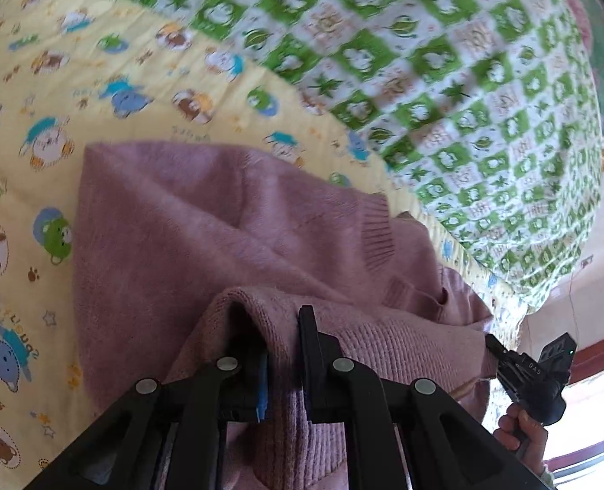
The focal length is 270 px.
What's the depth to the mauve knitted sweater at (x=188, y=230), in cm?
The depth is 10.8 cm.
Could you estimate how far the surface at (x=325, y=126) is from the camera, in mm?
It's 234 mm away.
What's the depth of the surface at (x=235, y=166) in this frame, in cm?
Close to 14.3 cm.
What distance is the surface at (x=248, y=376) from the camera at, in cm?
Maybe 7.4 cm.
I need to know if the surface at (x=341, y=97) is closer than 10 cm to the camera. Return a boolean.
False
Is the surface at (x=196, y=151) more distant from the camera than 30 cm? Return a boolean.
False
